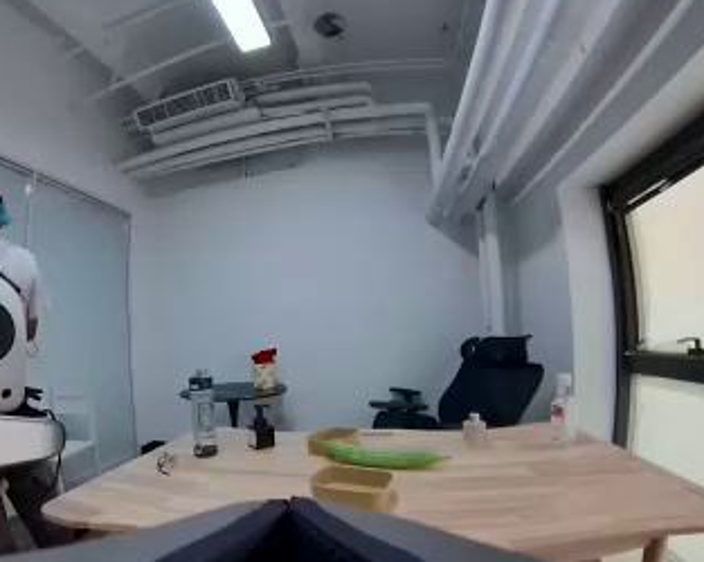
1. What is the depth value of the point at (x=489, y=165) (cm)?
185.0 cm
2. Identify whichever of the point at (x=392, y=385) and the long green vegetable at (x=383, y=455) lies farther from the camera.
The point at (x=392, y=385)
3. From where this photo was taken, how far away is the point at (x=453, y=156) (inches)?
70.3 in
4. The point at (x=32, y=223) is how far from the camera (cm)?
171.6 cm
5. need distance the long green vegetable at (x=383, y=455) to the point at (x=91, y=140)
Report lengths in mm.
3140 mm
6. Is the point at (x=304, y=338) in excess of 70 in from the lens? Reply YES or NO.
YES
